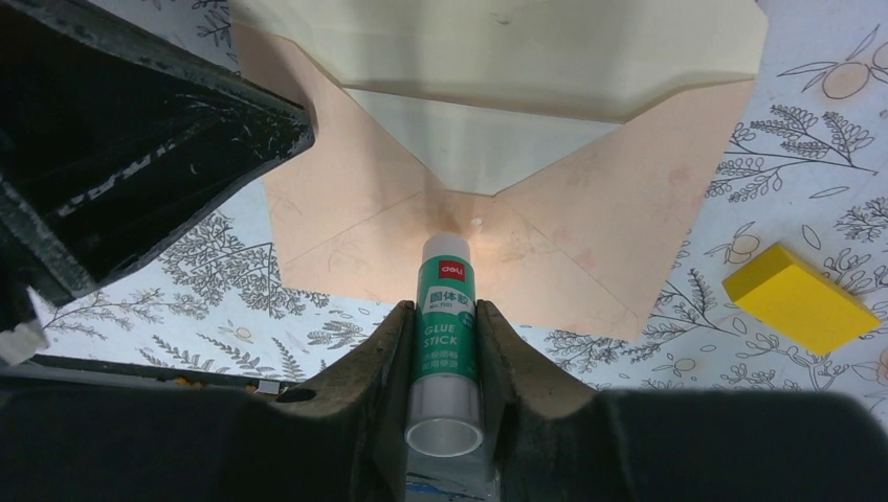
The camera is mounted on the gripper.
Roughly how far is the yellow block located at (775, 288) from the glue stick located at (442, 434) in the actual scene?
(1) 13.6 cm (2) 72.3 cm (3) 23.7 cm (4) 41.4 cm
(1) 13.6 cm
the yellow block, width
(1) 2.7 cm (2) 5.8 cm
(1) 2.7 cm
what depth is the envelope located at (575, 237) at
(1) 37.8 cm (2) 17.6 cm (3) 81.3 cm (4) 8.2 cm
(2) 17.6 cm
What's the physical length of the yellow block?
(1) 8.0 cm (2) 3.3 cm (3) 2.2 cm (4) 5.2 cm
(4) 5.2 cm
